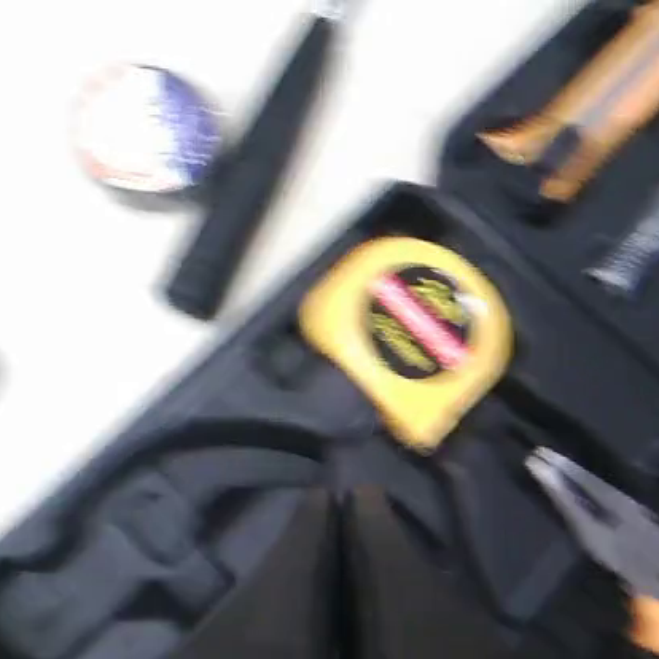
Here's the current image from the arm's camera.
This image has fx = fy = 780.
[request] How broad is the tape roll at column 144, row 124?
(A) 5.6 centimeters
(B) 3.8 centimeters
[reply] (A) 5.6 centimeters
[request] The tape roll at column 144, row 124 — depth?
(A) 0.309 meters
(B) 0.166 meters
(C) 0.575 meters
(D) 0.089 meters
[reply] (A) 0.309 meters
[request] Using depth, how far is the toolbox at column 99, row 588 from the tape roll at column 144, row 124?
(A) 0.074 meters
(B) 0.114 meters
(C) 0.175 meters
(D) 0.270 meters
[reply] (C) 0.175 meters
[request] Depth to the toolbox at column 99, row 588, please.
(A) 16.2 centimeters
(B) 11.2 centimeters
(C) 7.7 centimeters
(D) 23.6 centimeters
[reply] (D) 23.6 centimeters
